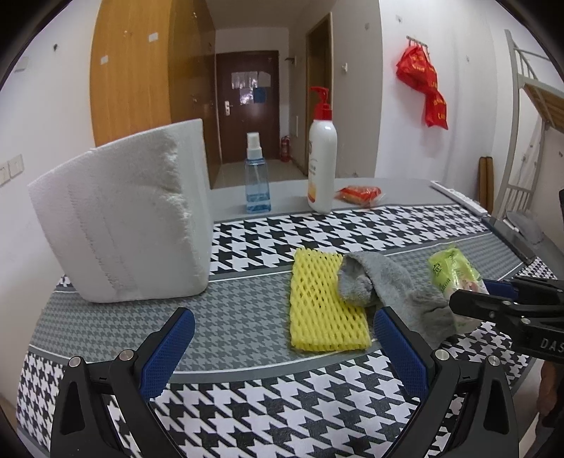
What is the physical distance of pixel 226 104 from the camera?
2.952 m

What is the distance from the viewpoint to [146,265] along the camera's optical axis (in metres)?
0.169

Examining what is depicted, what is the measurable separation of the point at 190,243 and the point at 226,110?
3.716 metres

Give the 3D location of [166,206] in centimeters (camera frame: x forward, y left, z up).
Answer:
(14.6, 8.9, 2.9)

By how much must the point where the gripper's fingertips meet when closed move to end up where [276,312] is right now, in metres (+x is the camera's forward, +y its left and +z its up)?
(0.061, 0.007, -0.027)

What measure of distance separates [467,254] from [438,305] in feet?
0.539

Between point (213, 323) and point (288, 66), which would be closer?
point (213, 323)

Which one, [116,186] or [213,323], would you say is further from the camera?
[213,323]

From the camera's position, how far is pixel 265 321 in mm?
183

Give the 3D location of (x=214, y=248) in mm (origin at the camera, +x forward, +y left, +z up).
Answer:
(274, 90, -4)

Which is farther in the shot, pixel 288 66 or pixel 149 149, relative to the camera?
pixel 288 66

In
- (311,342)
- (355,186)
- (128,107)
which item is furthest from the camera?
(128,107)

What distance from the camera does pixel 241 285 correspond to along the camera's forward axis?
0.219 metres

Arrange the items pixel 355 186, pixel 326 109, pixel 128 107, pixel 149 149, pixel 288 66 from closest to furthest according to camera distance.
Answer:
pixel 149 149 → pixel 326 109 → pixel 355 186 → pixel 128 107 → pixel 288 66

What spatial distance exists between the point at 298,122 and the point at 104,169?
317.8cm

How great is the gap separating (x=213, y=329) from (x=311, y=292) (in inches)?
3.69

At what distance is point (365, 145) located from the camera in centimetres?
135.3

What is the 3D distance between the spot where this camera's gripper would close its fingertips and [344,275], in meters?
0.075

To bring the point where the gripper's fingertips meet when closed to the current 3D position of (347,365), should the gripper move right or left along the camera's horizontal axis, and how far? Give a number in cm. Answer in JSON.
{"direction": "right", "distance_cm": 5.0}

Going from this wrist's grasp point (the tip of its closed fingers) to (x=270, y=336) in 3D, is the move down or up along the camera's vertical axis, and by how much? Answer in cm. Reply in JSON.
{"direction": "down", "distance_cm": 4.2}

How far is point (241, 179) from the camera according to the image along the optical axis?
2792 millimetres

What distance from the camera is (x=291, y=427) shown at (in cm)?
10.7

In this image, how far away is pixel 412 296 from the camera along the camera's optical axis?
0.624 feet

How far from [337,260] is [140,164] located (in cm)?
20.7

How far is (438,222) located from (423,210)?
4.7cm

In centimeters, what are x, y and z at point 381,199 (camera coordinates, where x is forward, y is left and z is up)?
(39.8, -19.6, 9.2)

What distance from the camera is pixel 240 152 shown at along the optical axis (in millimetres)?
3484
